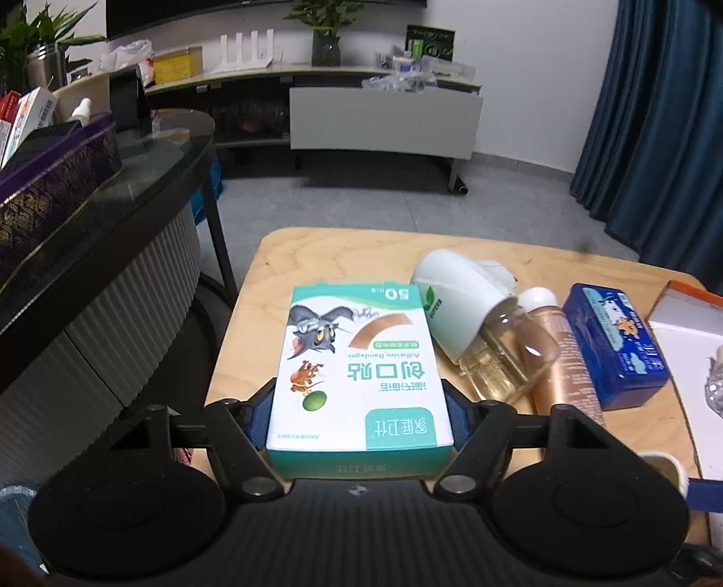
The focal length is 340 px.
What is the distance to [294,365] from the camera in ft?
0.414

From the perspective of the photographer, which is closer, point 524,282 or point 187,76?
point 524,282

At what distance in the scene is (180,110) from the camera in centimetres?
43.1

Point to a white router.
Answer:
[246, 65]

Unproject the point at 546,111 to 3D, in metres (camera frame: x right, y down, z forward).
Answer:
(0.853, -0.909, 1.172)

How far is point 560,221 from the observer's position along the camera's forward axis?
1.126 meters

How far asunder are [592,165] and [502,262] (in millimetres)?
1403

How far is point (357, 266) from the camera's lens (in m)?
0.245

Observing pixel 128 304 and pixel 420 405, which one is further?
pixel 128 304

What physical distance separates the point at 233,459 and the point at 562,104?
5.682 feet

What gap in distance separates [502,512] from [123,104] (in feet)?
1.902

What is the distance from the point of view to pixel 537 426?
0.082 meters

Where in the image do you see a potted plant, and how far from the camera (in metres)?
[326,32], 0.834 metres

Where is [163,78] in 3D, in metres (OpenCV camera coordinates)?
(-0.736, -0.860, 0.866)

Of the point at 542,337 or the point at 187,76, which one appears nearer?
the point at 542,337

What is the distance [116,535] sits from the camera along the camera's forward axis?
40 mm

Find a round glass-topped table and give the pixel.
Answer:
(149,163)

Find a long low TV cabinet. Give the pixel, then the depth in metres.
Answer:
[384, 118], 0.884 metres

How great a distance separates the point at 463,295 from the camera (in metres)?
0.158

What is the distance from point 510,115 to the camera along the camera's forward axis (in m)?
1.223

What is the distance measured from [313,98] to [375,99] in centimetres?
17.8
